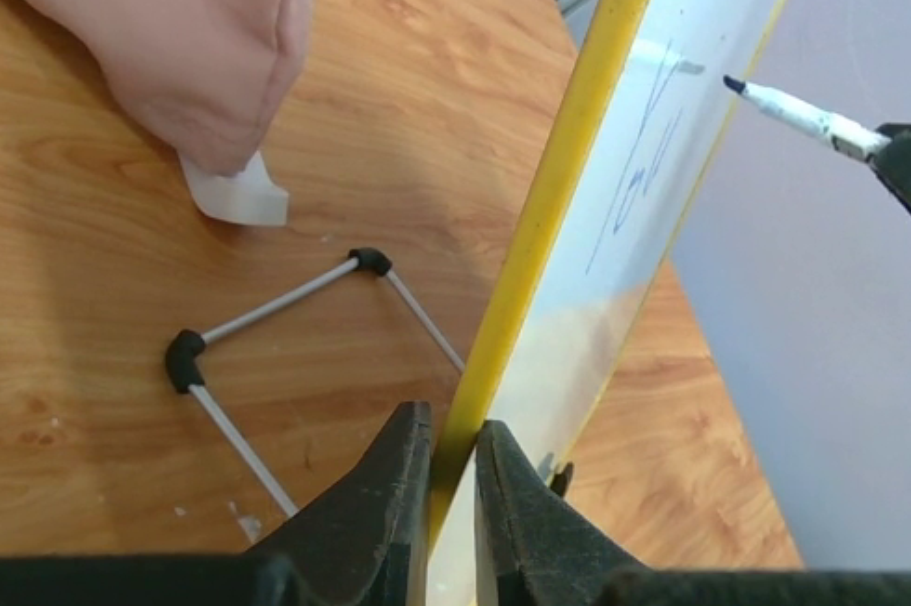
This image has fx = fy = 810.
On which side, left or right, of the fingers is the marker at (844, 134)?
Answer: right
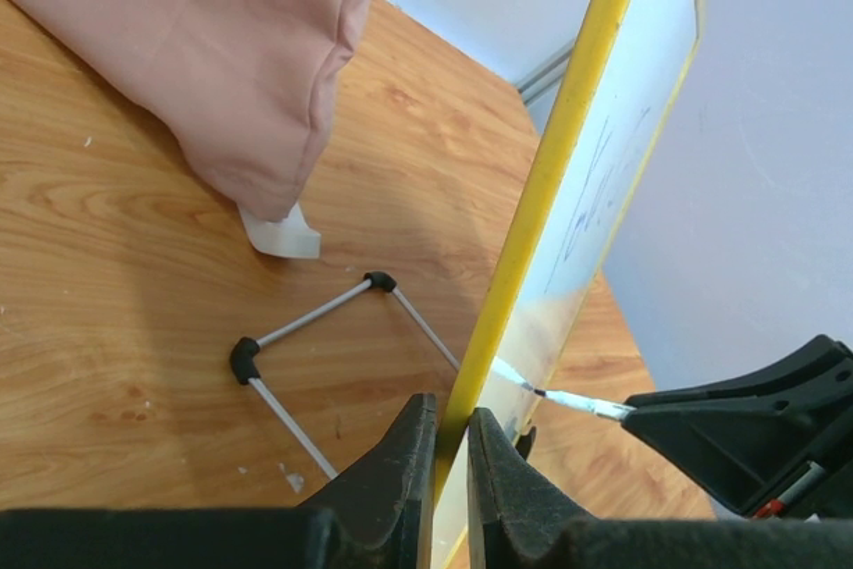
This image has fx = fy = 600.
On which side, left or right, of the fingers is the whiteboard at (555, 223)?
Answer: right
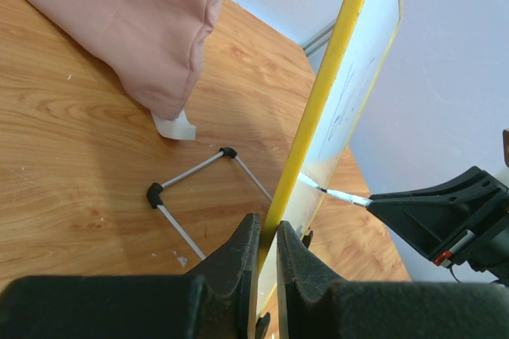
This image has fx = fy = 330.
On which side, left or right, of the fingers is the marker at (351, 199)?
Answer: right
